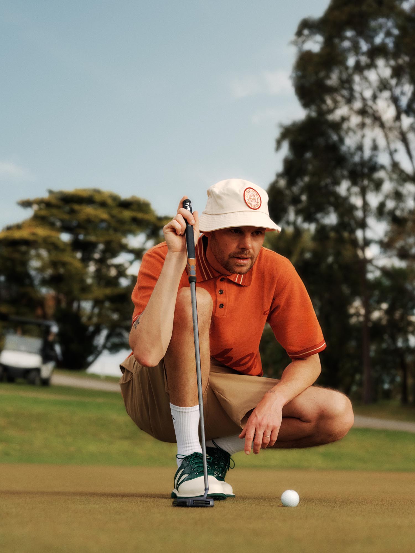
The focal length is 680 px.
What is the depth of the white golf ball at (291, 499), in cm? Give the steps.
Edge pixels: (280, 498), (299, 498)
True size ≈ 8.3 cm
Apparent size = 299 − 280 = 19 px
Depth = focal length × true size ÷ apparent size = 680 × 8.3 ÷ 19 = 297.1 cm
